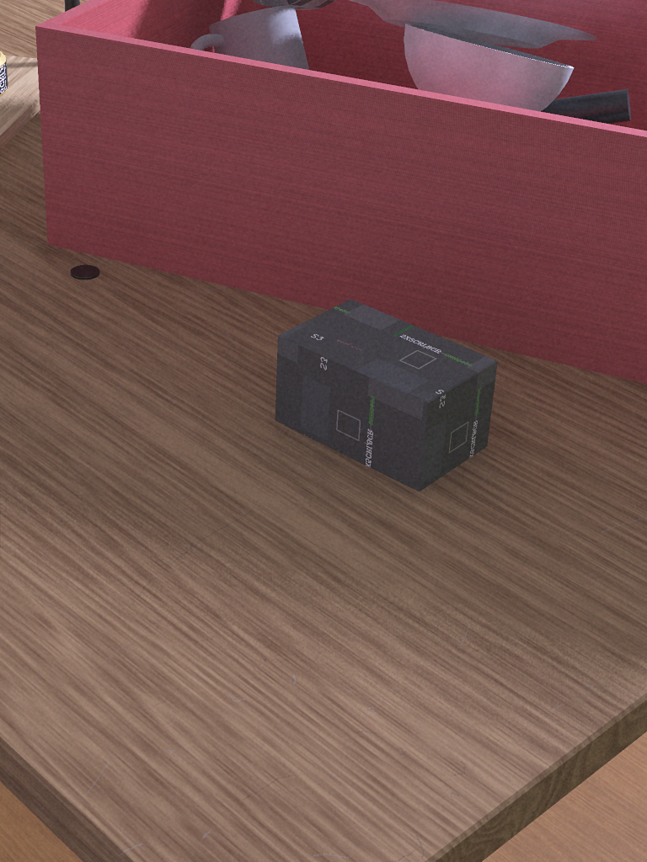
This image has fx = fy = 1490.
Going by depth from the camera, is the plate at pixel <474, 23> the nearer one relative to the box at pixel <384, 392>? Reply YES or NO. NO
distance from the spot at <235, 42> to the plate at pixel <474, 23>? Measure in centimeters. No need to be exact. Approx. 20 cm
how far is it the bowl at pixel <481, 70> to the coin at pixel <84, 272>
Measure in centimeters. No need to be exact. Approx. 33 cm
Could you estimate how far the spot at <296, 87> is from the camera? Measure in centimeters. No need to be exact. Approx. 100 cm
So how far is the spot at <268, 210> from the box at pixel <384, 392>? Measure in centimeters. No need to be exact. Approx. 24 cm
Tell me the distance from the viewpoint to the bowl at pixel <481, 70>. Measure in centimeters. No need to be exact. Approx. 109 cm
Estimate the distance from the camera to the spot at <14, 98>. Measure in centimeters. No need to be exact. Approx. 138 cm
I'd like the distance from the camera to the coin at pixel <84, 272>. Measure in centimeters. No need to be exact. Approx. 111 cm
